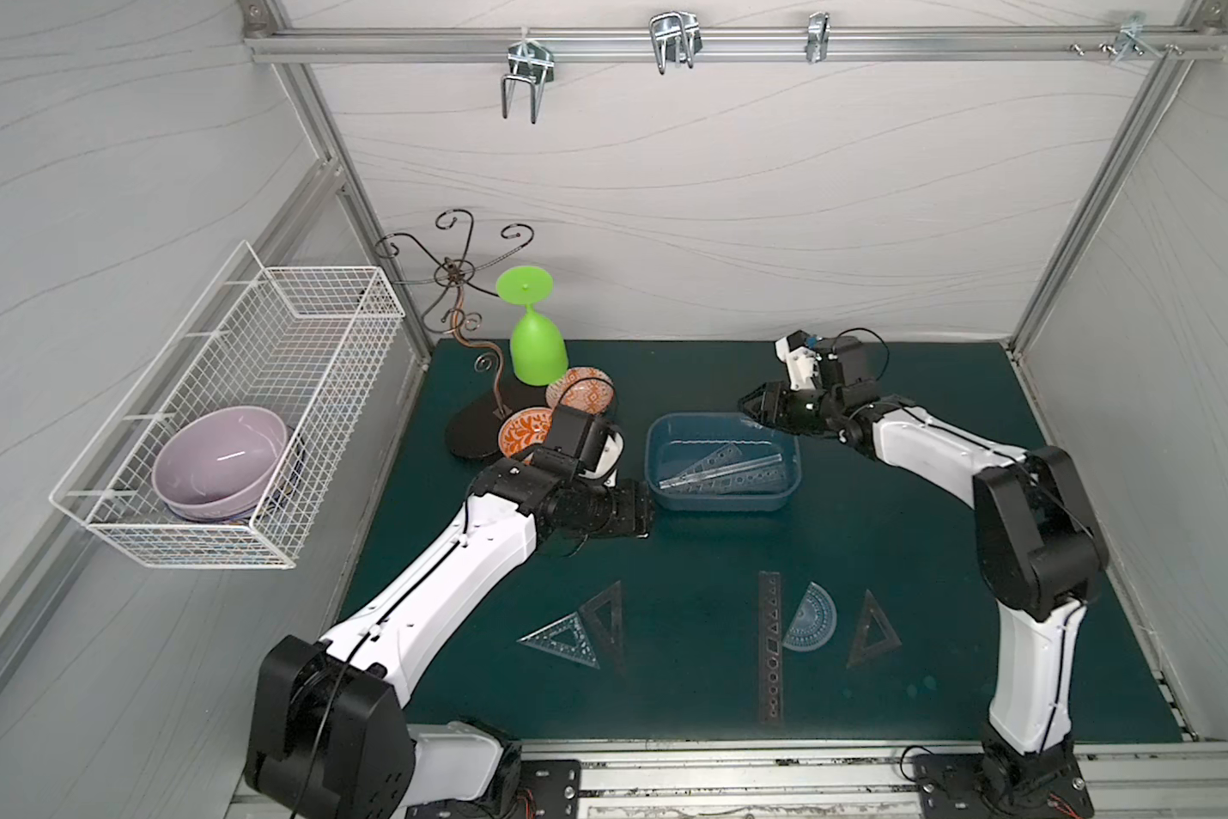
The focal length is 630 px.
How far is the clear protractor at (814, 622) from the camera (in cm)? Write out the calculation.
Endpoints: (800, 650), (828, 593)
Real size ≈ 8.9 cm
Size in the image = √((828 - 800)² + (650 - 593)²) = 64 px
Distance from the camera = focal length · real size / size in the image = 630 · 8.9 / 64 = 87.6 cm
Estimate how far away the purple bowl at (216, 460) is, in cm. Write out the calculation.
Endpoints: (188, 518), (245, 403)
Real size ≈ 11.8 cm
Size in the image = √((245 - 188)² + (518 - 403)²) = 128 px
Distance from the camera = focal length · real size / size in the image = 630 · 11.8 / 128 = 58.1 cm
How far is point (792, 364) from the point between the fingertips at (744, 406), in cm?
10.8
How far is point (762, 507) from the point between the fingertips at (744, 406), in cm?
16.8
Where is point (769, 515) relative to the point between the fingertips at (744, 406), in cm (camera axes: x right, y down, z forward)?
4.2, 17.3, 3.1
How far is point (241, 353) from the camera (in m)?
0.731
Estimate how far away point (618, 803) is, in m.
0.750
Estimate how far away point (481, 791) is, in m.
0.632
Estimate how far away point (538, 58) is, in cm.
80.2
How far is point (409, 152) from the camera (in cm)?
94.9
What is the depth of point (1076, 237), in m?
1.056
